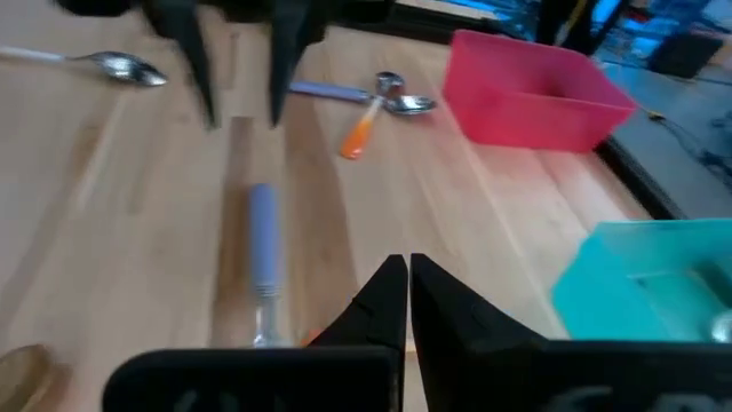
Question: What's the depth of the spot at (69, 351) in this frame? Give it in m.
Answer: 0.177 m or so.

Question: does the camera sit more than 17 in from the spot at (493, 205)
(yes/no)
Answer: no

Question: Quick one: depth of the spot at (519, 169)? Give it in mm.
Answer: Approximately 377 mm.

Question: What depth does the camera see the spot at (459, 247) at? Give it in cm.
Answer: 28.6 cm or so.

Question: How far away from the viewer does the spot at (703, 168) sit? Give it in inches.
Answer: It's roughly 95.7 in from the lens.

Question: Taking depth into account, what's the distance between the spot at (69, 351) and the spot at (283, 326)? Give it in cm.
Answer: Close to 10.1 cm.

